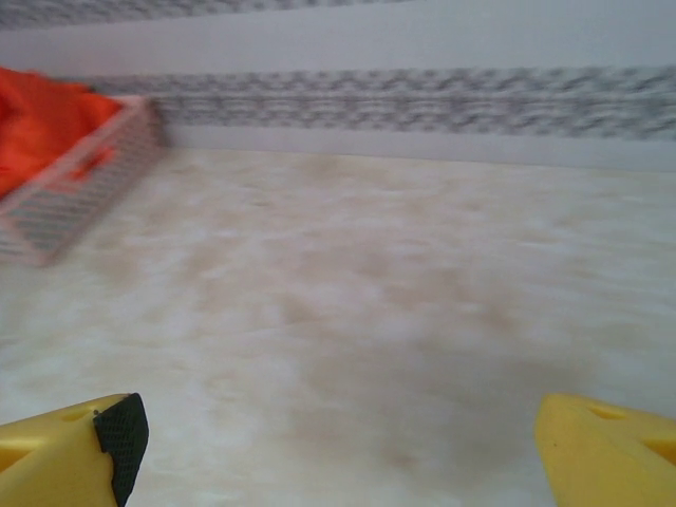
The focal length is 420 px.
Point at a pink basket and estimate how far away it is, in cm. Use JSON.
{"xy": [45, 213], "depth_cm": 42.9}
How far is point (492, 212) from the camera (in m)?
0.409
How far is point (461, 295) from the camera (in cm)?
34.1
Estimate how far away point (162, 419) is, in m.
0.298
